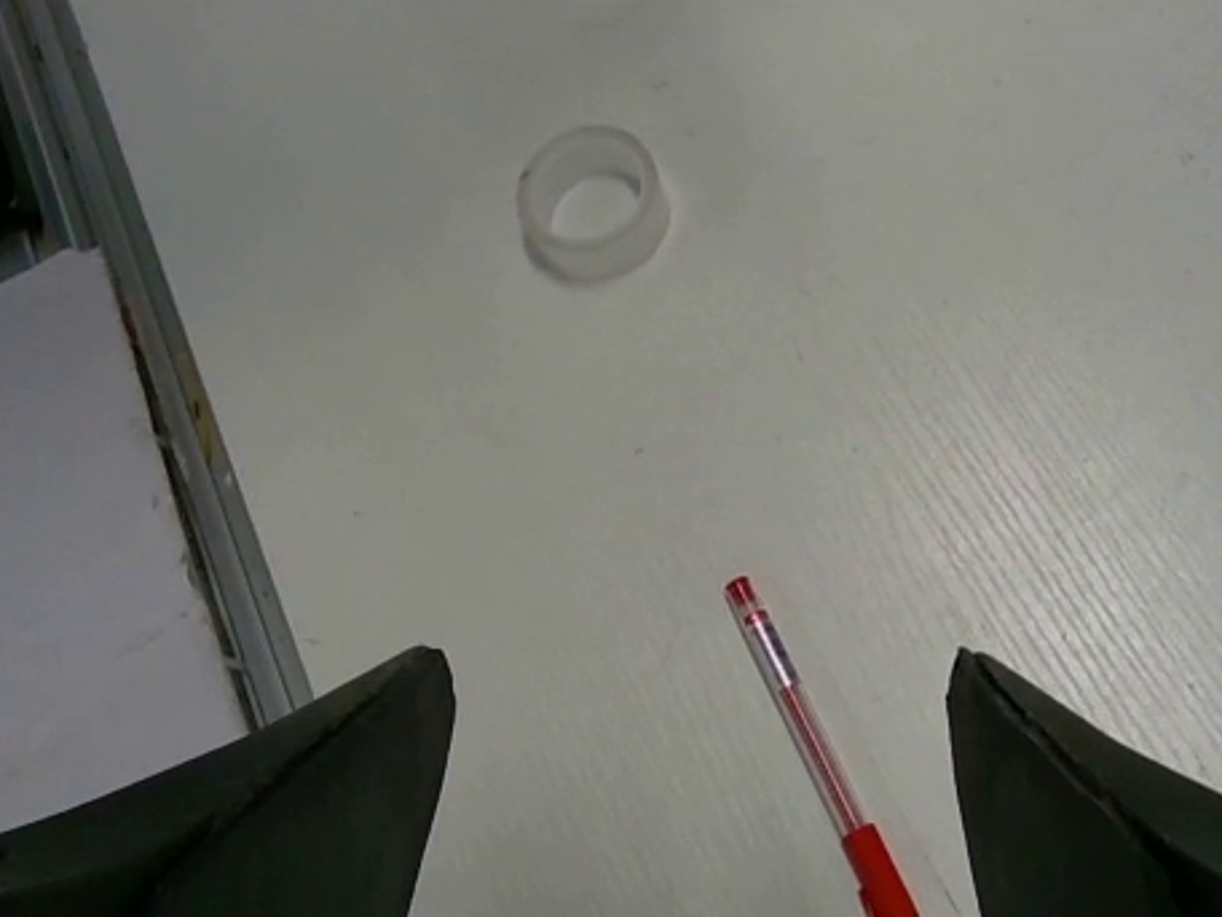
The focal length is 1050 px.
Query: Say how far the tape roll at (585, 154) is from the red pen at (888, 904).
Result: ~27.6 cm
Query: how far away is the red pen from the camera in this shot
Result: Roughly 29.8 cm.
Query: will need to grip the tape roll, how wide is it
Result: Looks like 5.1 cm.
